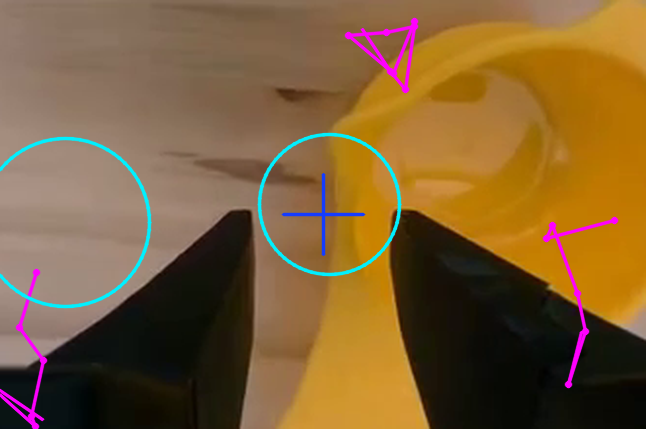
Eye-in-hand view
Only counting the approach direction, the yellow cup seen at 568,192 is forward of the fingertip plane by 3.2 centimeters.
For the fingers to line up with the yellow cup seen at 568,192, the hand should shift 5.7 centimeters right.
